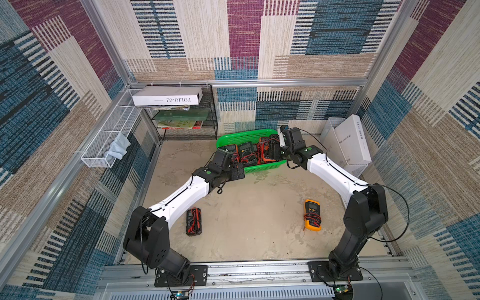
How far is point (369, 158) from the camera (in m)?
0.861
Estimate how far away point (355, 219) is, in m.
0.483
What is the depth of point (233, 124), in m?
1.196
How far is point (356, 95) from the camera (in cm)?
104.7
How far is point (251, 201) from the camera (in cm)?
94.3
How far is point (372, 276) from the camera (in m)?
0.732
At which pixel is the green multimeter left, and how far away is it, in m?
(248, 158), 0.999 m
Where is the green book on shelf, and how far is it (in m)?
(174, 114), 1.010 m
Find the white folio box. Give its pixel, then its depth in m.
(158, 95), 0.802 m
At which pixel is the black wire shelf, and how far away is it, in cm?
(199, 121), 106.6 cm
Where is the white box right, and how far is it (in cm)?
(350, 135), 95.2 cm
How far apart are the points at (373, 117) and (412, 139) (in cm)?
25.7
